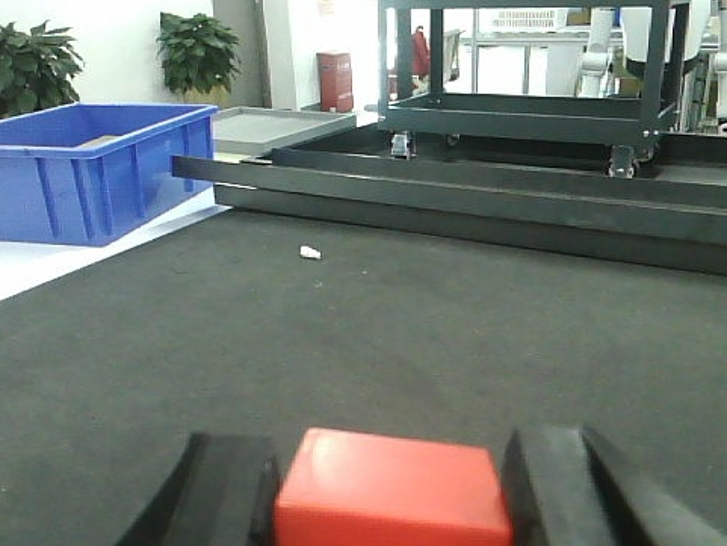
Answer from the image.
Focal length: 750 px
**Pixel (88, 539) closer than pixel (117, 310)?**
yes

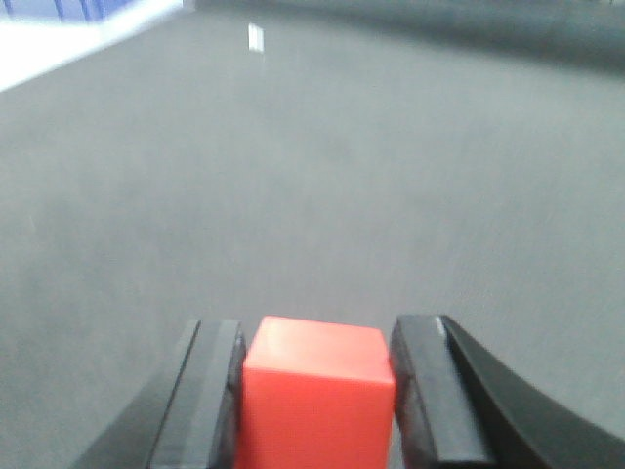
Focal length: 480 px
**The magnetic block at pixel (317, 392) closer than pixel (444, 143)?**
yes

